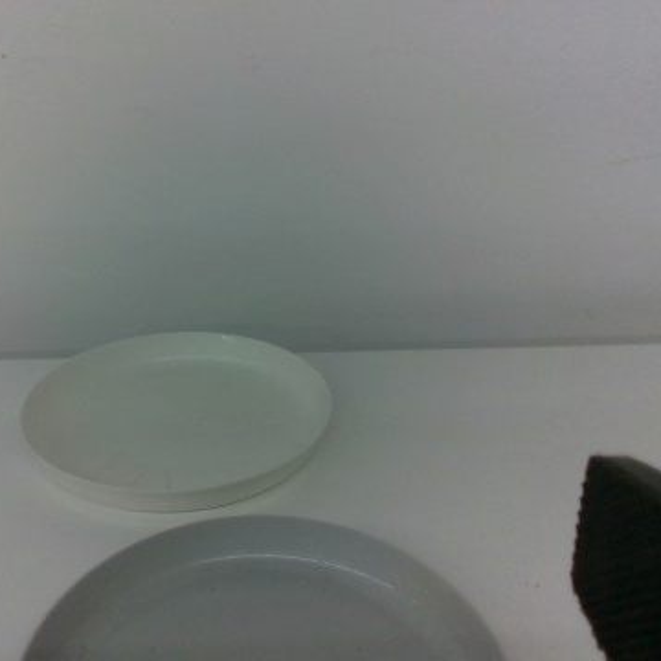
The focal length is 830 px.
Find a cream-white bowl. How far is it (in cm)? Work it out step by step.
Location: (179, 441)
Edge pixels: (21, 422), (329, 422)
Size in the image = 329 - 21 = 308 px
Actual size ≈ 18.5 cm
Distance from the camera = focal length · actual size / size in the image = 830 · 18.5 / 308 = 49.9 cm
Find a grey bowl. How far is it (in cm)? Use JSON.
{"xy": [259, 592], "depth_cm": 36.9}
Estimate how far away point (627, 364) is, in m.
0.585
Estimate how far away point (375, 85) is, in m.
0.587
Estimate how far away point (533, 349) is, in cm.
60.5
